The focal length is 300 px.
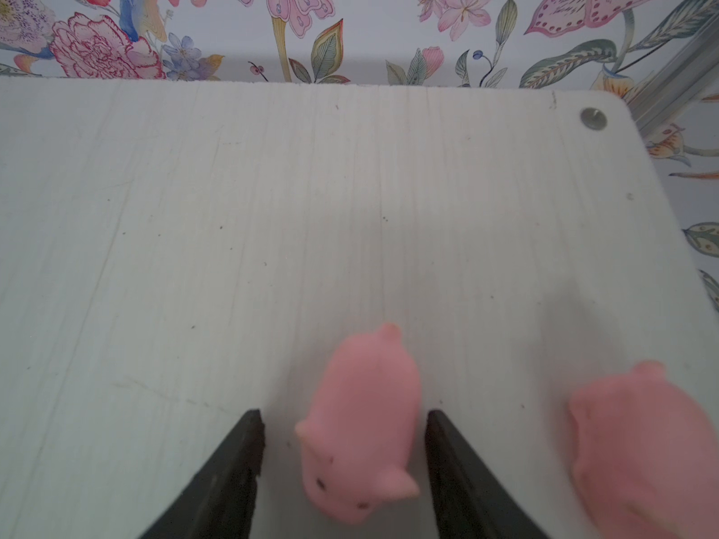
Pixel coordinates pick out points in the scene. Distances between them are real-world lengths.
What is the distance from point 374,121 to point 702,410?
14.5cm

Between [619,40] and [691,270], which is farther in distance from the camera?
[619,40]

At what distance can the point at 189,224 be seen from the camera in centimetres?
12.3

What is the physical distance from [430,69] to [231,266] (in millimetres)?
421

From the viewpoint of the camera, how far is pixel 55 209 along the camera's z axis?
4.82 inches

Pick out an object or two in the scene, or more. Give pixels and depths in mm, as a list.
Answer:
- top board [201, 234]: 122 mm

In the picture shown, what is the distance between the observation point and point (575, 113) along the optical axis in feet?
0.505

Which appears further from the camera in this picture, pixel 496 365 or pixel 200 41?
pixel 200 41

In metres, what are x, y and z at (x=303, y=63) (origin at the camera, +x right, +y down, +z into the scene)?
(-0.081, -0.273, 0.409)

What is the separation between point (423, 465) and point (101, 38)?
582 millimetres

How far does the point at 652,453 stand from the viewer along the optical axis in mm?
82

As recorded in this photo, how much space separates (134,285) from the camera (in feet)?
0.372

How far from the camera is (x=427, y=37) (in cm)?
37.6

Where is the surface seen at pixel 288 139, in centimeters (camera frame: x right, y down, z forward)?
(-3.5, -5.8, 14.0)

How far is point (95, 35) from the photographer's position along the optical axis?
1.217 feet

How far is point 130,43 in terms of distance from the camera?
38.3 centimetres

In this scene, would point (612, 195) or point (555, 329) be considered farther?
point (612, 195)

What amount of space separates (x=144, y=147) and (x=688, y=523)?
0.706 feet
